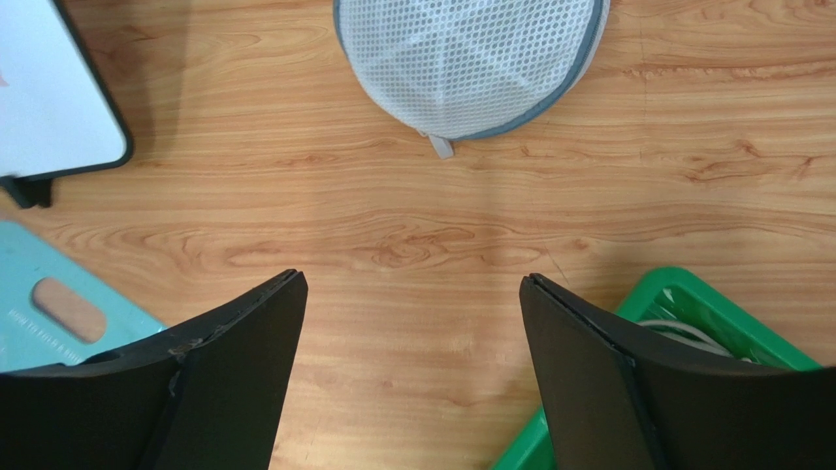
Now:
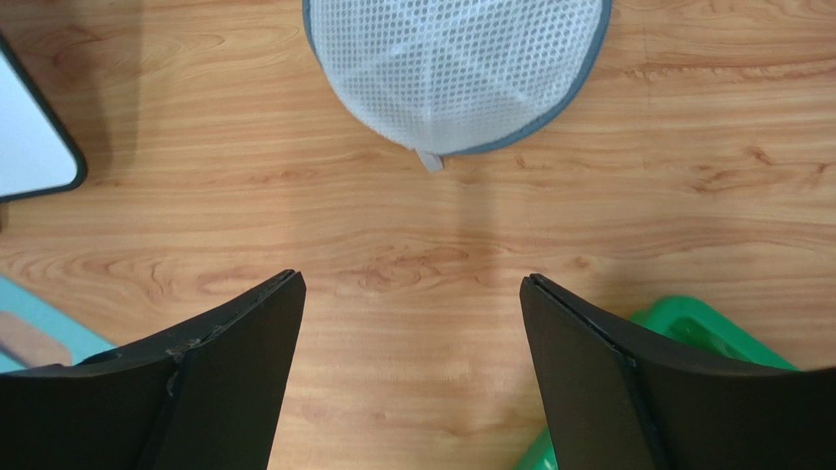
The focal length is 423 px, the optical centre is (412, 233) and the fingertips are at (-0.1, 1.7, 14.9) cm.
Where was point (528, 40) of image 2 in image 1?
[529, 30]
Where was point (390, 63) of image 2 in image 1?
[408, 51]
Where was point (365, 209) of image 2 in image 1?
[380, 191]
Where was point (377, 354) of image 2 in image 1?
[387, 326]
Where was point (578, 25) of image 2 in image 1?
[574, 16]
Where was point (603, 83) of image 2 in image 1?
[602, 81]
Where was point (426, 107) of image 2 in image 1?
[438, 91]
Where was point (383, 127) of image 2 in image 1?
[400, 111]
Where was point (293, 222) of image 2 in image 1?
[314, 202]
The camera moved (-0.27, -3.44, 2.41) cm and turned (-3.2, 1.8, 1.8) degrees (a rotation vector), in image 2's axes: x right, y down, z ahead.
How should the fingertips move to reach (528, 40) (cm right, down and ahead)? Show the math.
In image 1: (529, 30)
Lens distortion: small
Without the rotation = (529, 30) rotated by (3.2, -1.8, -1.8) degrees = (511, -2)
Parallax in y = -2 - 40 = -42 px
Pixels from centre = -2 - 233 = -235 px
Depth = (focal length · move down - pixels from centre · move ahead) / parallax = (423 · (-3.44) - (-235) · 2.41) / (-42) = (-1455.12 - (-566.35)) / (-42) = -888.77 / (-42) = 21.2 cm
Right of the camera = (x - centre x) · depth / focal length = (528 - 412) · 21.2 / 423 = 5.8 cm
Down from the camera = (y - centre y) · depth / focal length = (40 - 233) · 21.2 / 423 = -9.7 cm
Offset = (right, down, depth) - fingertips = (5.8, -9.7, 21.2) - (-0.1, 1.7, 14.9) = (5.9, -11.4, 6.3) cm
Between the fingers? no
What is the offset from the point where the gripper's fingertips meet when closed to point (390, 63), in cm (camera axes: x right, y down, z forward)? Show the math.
In image 1: (408, 51)
Lens distortion: small
Without the rotation = (408, 51) rotated by (3.2, -1.8, -1.8) degrees = (388, 23)
Parallax in y = 23 - 63 = -40 px
Pixels from centre = 23 - 233 = -210 px
Depth = (focal length · move down - pixels from centre · move ahead) / parallax = (423 · (-3.44) - (-210) · 2.41) / (-40) = (-1455.12 - (-506.1)) / (-40) = -949.02 / (-40) = 23.7 cm
Right of the camera = (x - centre x) · depth / focal length = (390 - 412) · 23.7 / 423 = -1.2 cm
Down from the camera = (y - centre y) · depth / focal length = (63 - 233) · 23.7 / 423 = -9.5 cm
Offset = (right, down, depth) - fingertips = (-1.2, -9.5, 23.7) - (-0.1, 1.7, 14.9) = (-1.1, -11.2, 8.8) cm
Between the fingers? no
